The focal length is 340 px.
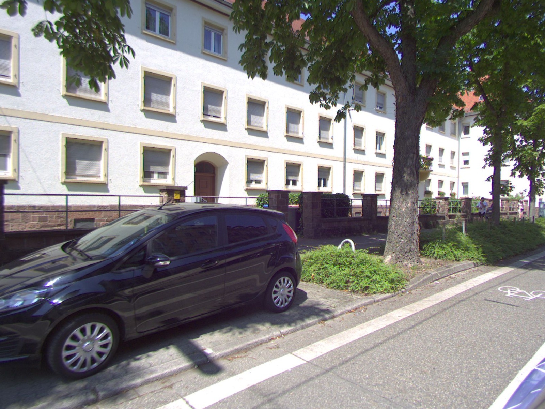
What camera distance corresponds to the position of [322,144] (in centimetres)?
2106

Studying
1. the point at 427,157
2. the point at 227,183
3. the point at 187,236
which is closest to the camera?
the point at 187,236

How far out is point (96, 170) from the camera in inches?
509

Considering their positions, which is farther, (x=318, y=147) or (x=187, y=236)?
(x=318, y=147)

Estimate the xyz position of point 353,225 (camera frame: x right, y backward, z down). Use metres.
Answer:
(3.18, -13.24, 0.80)

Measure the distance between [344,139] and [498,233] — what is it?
13139mm

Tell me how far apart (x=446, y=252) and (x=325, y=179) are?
46.0 feet

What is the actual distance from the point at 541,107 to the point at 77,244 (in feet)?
65.6

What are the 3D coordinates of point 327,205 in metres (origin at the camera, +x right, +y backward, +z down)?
(2.16, -13.15, 0.02)

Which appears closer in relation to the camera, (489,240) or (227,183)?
(489,240)

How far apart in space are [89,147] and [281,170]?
9621mm

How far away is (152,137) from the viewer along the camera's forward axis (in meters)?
14.1

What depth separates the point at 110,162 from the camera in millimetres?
13073

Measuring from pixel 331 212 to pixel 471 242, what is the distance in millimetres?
5493

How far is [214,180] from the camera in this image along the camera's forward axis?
55.5ft

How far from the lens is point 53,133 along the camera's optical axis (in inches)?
467

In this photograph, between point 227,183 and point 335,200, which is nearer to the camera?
point 335,200

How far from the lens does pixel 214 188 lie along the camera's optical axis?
16914mm

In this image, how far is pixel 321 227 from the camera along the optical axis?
12.1 metres

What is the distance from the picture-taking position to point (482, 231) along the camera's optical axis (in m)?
10.4

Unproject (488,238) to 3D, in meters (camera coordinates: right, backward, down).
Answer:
(6.45, -10.08, 0.96)

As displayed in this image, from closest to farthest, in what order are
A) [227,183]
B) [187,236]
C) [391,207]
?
[187,236] → [391,207] → [227,183]

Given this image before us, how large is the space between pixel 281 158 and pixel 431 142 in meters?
18.4
